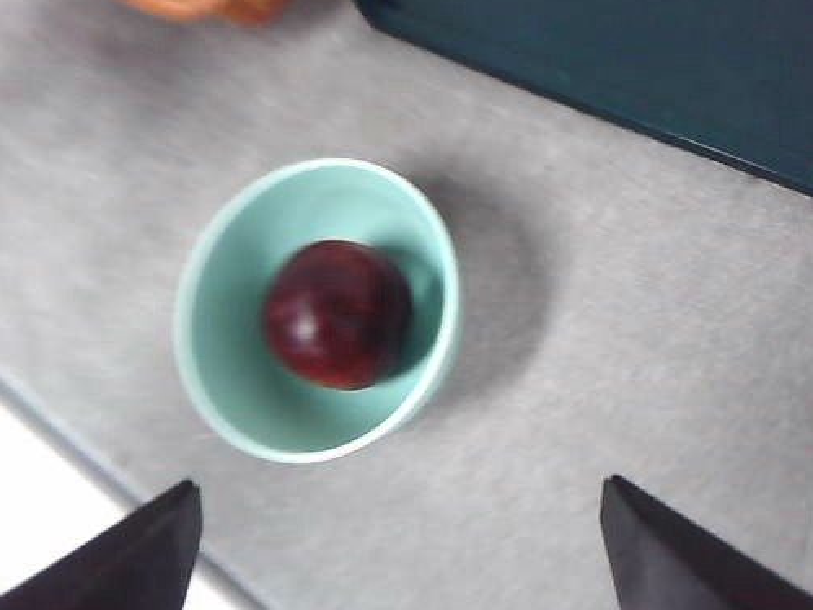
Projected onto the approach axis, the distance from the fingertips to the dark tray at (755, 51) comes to 8.2 inches.
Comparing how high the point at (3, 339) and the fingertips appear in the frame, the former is higher.
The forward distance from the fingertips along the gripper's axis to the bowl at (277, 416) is 6.6 inches.
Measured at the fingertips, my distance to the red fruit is 6.3 inches.
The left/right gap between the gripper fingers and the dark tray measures 5.5 inches to the right.
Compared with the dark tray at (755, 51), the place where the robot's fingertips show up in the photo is lower.
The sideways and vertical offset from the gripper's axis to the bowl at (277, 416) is 2.1 inches to the left and 2.9 inches down.
